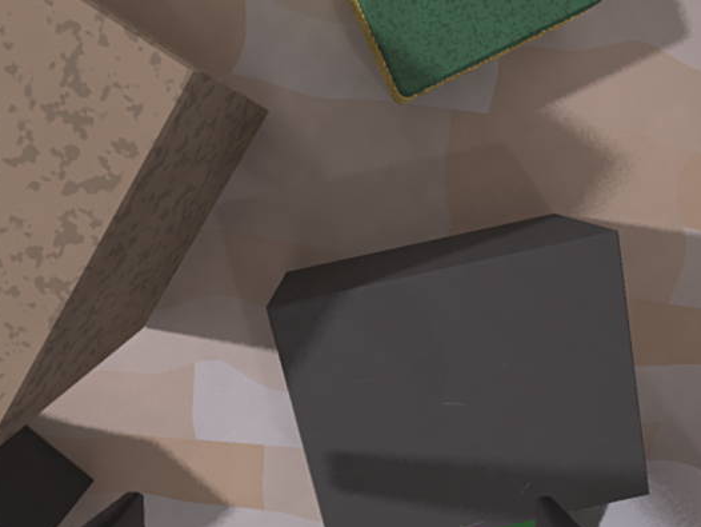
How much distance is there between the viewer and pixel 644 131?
170 millimetres

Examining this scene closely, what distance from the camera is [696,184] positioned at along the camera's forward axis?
0.173 meters

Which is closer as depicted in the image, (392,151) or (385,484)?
(385,484)

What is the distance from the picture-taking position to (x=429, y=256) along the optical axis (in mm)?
152

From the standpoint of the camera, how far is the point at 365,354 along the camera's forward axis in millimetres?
139

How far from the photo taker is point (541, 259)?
0.133 m

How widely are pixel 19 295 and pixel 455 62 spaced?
0.387ft

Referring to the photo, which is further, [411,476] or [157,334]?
[157,334]

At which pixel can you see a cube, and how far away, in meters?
(7, 503), 0.165 meters

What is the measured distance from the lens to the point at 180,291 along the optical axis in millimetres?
182

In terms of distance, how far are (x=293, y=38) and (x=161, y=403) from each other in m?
0.136

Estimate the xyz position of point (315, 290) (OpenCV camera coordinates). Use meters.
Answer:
(-0.010, 0.007, 0.143)

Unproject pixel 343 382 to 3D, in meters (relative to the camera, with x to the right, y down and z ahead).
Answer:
(-0.002, 0.033, 0.140)

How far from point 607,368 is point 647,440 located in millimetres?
80

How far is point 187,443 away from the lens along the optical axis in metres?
0.194

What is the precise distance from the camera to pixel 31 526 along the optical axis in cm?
16.5

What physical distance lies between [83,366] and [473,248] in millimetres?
111

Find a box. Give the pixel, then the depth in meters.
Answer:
(463, 382), 0.140 meters
